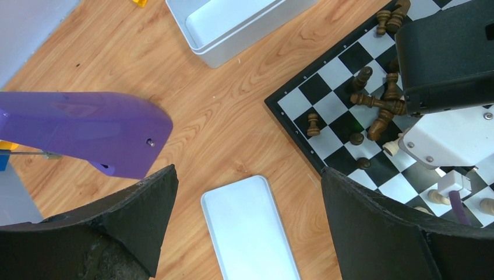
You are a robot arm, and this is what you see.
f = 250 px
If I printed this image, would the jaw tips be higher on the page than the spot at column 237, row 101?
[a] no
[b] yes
[a] no

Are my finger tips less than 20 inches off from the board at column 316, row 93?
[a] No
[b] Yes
[b] Yes

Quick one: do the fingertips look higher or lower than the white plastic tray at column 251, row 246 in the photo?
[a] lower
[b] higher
[b] higher

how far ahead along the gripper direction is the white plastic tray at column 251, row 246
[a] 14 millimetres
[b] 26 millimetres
[b] 26 millimetres

